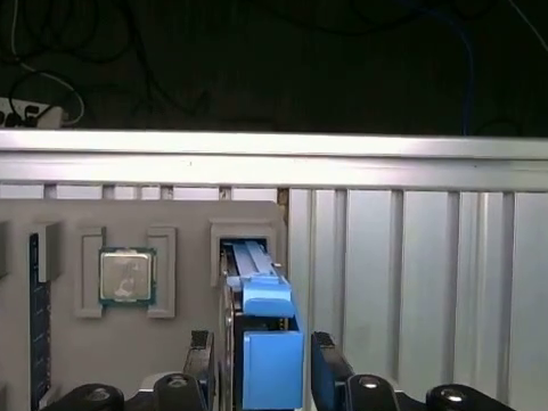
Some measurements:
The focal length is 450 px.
### If this photo were flipped top-to-bottom, would the disk at <260, 354> appear to the left or right of the processor chip at <125, 277>?
right

### Pulled directly away from the camera, would the disk at <260, 354> lead the way ahead of the processor chip at <125, 277>?
no

### Moving straight at a fixed speed, which of the disk at <260, 354> or the processor chip at <125, 277> would take the camera fewer seconds to touch?
the disk

### From the camera, which is not to the left of the other, the disk at <260, 354> or the processor chip at <125, 277>?
the disk

